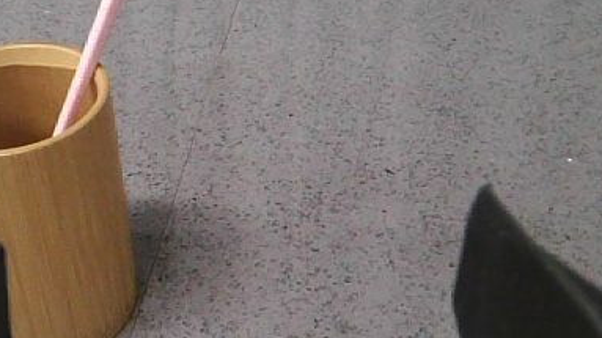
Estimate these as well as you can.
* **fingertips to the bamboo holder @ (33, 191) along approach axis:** 17 centimetres
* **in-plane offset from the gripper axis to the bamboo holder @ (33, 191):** 7 centimetres to the left, 8 centimetres down
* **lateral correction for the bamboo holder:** 7 centimetres to the left
